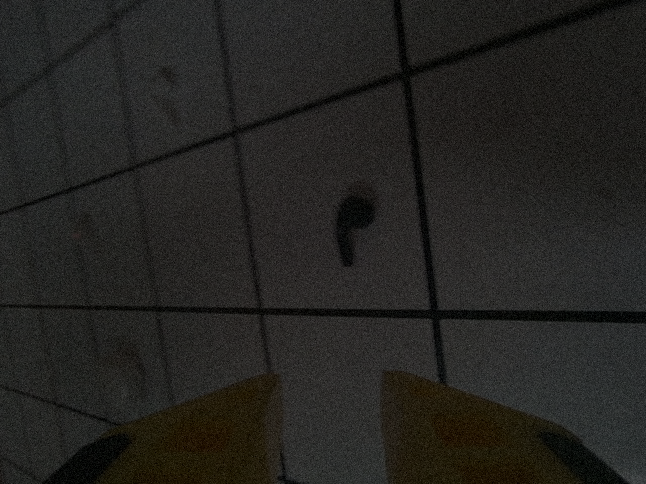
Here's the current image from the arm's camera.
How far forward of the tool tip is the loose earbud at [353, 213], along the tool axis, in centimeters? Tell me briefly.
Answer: Roughly 9.5 cm ahead of the tips.
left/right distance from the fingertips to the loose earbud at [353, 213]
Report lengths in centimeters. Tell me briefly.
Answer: For the loose earbud at [353, 213]: 1.1 cm right.
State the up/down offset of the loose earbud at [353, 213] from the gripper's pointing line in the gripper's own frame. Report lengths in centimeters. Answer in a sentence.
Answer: Move 0.7 cm up.
